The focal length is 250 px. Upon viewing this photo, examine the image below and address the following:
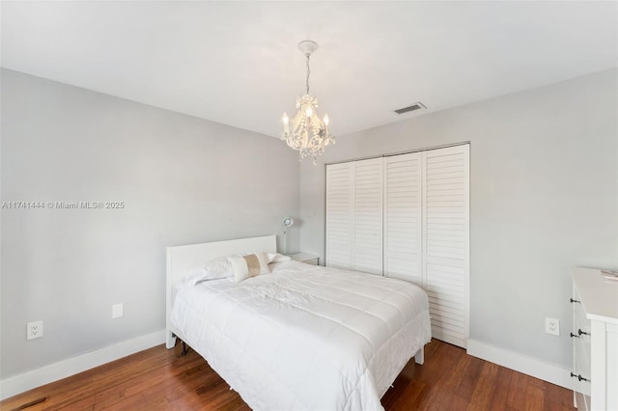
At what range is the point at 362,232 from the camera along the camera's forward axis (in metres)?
3.39

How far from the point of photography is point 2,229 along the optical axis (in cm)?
185

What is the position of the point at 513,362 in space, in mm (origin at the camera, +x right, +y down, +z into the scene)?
(1828, 1404, 2213)

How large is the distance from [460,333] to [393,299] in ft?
4.07

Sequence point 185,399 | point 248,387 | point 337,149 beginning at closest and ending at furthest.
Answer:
1. point 248,387
2. point 185,399
3. point 337,149

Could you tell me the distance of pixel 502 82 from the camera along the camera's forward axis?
6.88 feet

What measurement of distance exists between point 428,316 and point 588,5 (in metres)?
2.27

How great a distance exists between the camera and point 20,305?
1.91 metres

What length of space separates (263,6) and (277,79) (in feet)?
2.42

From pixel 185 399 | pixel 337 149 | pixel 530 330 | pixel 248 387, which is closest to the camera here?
pixel 248 387

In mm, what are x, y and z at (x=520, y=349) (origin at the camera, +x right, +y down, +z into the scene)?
(1890, 1287, 2205)

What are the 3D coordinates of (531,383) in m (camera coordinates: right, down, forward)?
(1.82, 1.46, 2.02)

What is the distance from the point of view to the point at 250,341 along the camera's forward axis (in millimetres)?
1619

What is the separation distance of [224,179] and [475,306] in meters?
3.13

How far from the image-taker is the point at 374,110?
271 cm

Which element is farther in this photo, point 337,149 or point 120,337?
point 337,149

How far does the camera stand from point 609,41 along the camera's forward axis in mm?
1577

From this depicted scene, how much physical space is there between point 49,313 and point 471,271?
3.80 metres

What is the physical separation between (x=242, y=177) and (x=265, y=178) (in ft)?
1.25

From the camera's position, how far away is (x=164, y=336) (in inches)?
103

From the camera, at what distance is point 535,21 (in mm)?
1416

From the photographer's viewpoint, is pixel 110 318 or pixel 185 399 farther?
pixel 110 318

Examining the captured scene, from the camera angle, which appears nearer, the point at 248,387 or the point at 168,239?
the point at 248,387
